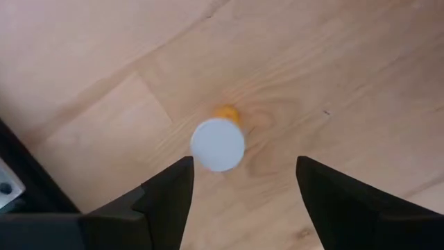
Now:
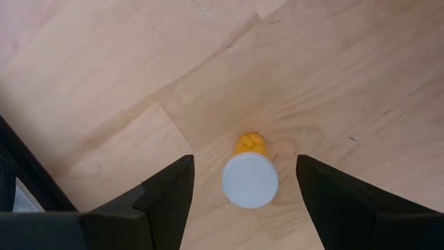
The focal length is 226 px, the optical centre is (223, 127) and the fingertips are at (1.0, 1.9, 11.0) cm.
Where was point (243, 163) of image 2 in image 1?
[215, 125]
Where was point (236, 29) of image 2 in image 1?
out of view
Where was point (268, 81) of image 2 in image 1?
[246, 53]
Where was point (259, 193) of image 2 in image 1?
[228, 156]
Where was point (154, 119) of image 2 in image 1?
[133, 89]
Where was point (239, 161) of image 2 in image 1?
[210, 124]
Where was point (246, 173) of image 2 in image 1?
[218, 134]
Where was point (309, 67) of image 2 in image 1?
[287, 39]
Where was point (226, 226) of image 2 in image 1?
[204, 196]
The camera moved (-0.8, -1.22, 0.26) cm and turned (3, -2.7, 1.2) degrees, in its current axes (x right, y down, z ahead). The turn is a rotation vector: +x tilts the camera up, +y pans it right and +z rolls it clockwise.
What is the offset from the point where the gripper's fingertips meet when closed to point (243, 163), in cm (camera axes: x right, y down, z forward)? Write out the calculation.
Match in image 1: (215, 125)
Lens distortion: small
With the camera's turn undone = (215, 125) rotated by (-3, 2.7, -1.2) degrees = (226, 137)
Shift in y = 137 - 163 = -26 px
Pixels from centre = 137 - 127 = 10 px
Depth = (focal length × move down - pixels from centre × move ahead) / shift = (226 × (-1.22) - 10 × 0.26) / (-26) = (-275.72 - 2.6) / (-26) = -278.32 / (-26) = 10.7 cm
Right of the camera = (x - centre x) × depth / focal length = (243 - 223) × 10.7 / 226 = 0.9 cm
Down from the camera = (y - centre y) × depth / focal length = (163 - 127) × 10.7 / 226 = 1.7 cm
From the fingertips = (right, down, depth) - fingertips = (0.9, 1.7, 10.7) - (1.0, 1.9, 11.0) = (-0.1, -0.2, -0.3) cm
Between the fingers? yes
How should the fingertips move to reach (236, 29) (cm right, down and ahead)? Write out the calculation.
Match in image 1: out of view, so can't triangulate
Depth by eye ≈ 15.2 cm
Right of the camera = (x - centre x) × depth / focal length = (236 - 223) × 15.2 / 226 = 0.9 cm
Down from the camera = (y - centre y) × depth / focal length = (29 - 127) × 15.2 / 226 = -6.6 cm
From the fingertips = (right, down, depth) - fingertips = (0.9, -6.6, 15.2) - (1.0, 1.9, 11.0) = (-0.1, -8.5, 4.2) cm
Between the fingers? no
